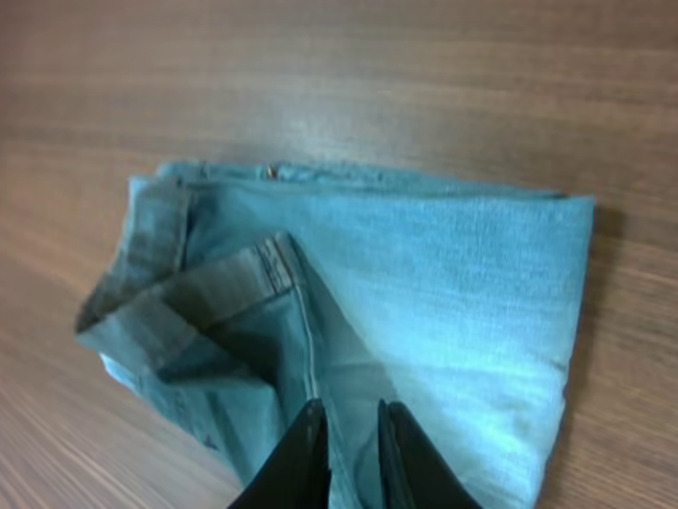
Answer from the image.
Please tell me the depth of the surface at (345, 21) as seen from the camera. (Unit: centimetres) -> 29.4 centimetres.
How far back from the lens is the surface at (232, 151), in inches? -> 13.3 inches.
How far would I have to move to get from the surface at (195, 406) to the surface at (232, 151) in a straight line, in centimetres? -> 17.7 centimetres.
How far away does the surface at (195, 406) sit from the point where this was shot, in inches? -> 10.7 inches.
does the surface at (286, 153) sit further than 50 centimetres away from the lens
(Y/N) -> N.
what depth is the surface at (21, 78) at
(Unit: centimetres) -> 48.7 centimetres.
